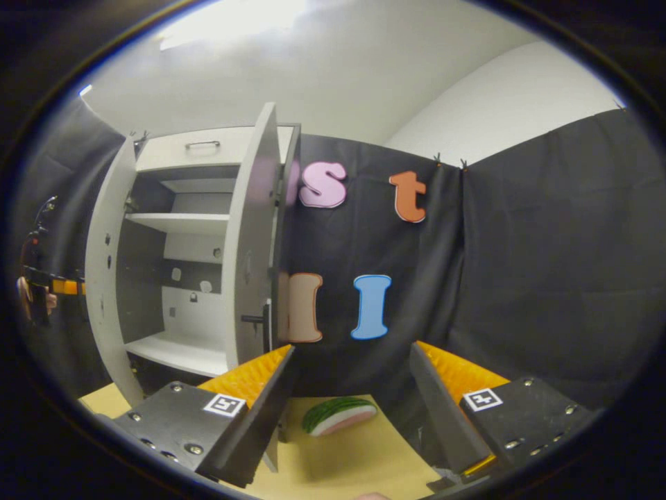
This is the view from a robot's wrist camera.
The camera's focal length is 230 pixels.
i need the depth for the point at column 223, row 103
154.5 cm
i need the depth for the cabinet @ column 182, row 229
62.4 cm
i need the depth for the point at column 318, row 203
87.2 cm
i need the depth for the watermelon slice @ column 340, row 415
55.7 cm
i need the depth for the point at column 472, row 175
95.1 cm
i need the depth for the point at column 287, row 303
73.7 cm
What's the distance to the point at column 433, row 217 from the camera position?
96.1 cm
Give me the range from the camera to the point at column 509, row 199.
72.1 cm
